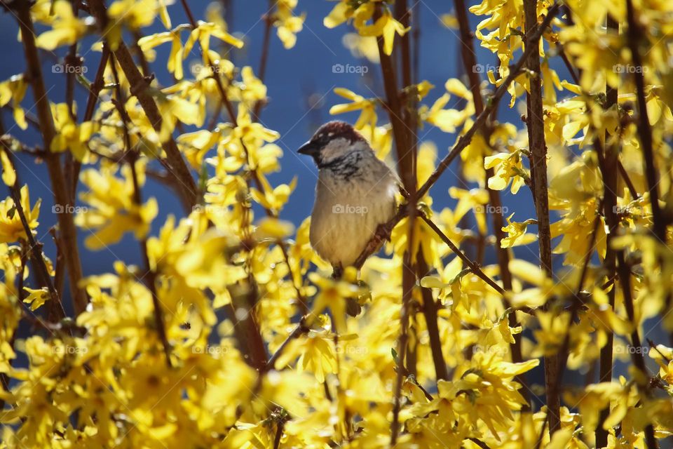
As the crow flies, the surface at <510, 0> to the bird located at <347, 193> is 9.2 inches.
As the crow flies, the surface at <331, 159> to the surface at <161, 374> is 13.4 inches.
Looking through the camera, the bird is about 26.9 inches away.
In this image, the depth of the surface at <161, 374> is roughly 14.9 inches.
For the surface at <655, 42> versus the surface at <510, 0>, the deeper object is the surface at <510, 0>.
The camera is separated from the surface at <331, 159> by 27.4 inches.
